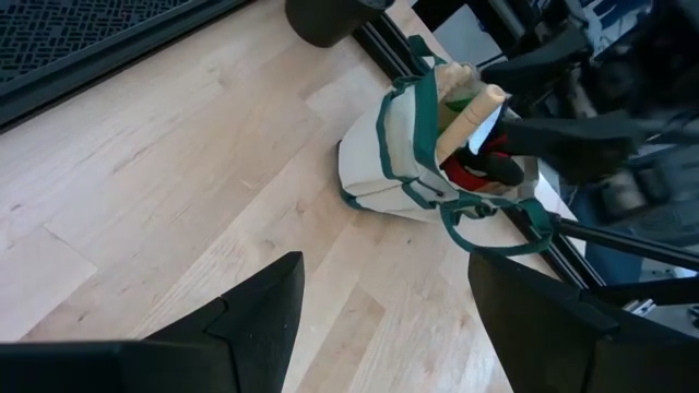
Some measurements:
Prompt: Need to know: does aligning with the wooden handle near (x=488, y=99) require a leftward move of the jaws? (Y/N)
Response: N

Prompt: Need to know: does aligning with the black pot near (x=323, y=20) require a leftward move of the jaws? (Y/N)
Response: Y

Prompt: What distance along the pointing axis separates the jaws from the black pot (cm)?
Response: That'd be 35.9 cm.

Prompt: For the hand to aim right at the wooden handle near (x=488, y=99), up or down according to its camera?
Response: Head up to aim at the wooden handle near (x=488, y=99).

